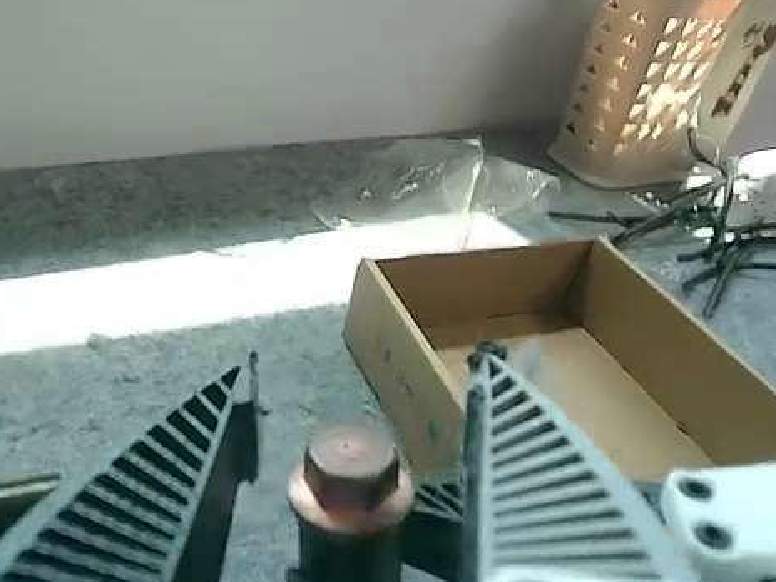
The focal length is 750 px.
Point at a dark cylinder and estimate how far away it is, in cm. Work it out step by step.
Location: (353, 489)
Opposite edges: (298, 519), (398, 527)
Size in pixels = sqrt((398 - 298)^2 + (527 - 519)^2) = 100 px
True size: about 1.6 cm
Depth = focal length * true size / size in pixels = 750 * 1.6 / 100 = 12.0 cm
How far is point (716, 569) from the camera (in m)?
0.115
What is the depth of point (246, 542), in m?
0.288
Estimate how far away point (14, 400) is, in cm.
32.9
